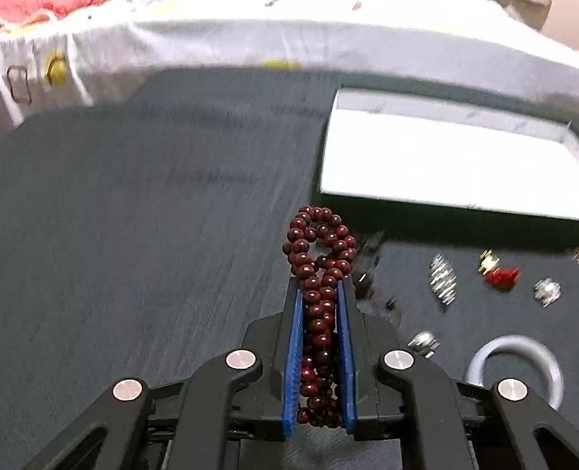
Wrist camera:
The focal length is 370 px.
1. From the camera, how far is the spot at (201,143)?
Approximately 37.3 centimeters
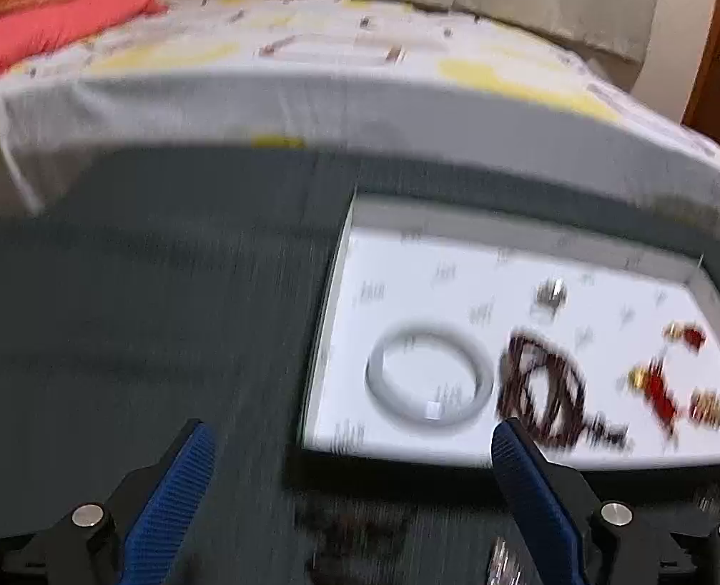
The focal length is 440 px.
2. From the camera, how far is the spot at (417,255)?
Approximately 32.4 centimeters
